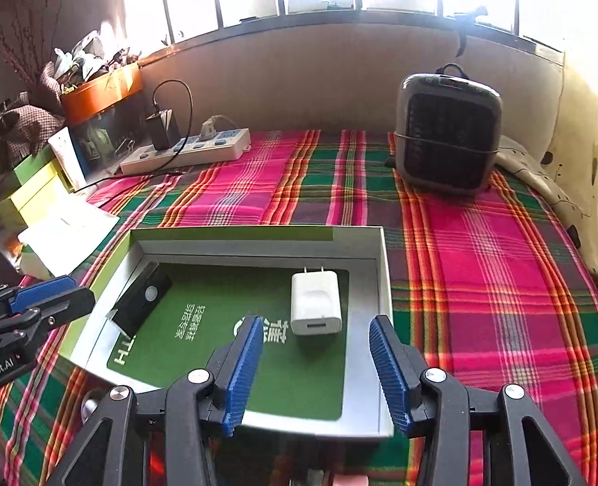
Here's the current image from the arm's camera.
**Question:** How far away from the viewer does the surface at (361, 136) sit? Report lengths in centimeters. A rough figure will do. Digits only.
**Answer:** 43

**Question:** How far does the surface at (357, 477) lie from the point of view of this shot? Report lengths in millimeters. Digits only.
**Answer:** 102

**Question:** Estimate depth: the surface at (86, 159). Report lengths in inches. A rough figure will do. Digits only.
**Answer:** 20

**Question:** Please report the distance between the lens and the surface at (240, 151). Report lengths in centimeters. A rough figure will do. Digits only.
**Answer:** 42

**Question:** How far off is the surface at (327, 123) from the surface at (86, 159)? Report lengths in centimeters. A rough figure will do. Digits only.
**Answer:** 59

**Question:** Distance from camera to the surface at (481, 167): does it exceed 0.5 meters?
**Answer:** No.

